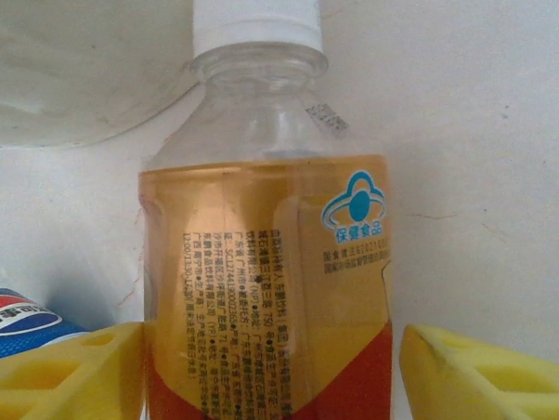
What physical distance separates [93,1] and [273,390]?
7.8 cm

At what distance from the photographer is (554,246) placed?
0.320 ft

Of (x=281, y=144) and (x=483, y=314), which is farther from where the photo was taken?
(x=483, y=314)

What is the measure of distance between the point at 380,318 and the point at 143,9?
0.081m

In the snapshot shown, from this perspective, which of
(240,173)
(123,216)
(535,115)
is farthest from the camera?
(123,216)

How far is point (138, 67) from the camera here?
3.68 inches

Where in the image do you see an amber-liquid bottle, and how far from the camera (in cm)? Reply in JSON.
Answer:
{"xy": [266, 284], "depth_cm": 6.1}

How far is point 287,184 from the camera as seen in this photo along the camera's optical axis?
2.37 inches

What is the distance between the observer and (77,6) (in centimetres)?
6.6

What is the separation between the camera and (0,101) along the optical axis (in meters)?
0.079

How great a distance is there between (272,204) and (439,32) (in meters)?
0.078

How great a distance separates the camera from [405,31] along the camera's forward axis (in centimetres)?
10.4

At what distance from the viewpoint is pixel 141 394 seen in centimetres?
8.7

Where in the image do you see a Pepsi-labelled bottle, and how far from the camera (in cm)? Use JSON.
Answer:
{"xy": [13, 322], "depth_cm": 11.2}

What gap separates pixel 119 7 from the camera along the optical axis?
7.3 centimetres

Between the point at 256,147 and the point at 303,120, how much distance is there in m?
0.011

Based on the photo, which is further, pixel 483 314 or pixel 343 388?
pixel 483 314

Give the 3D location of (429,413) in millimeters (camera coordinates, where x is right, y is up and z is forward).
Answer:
(32, -44, 78)

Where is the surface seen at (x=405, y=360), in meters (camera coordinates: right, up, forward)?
(0.032, -0.038, 0.092)
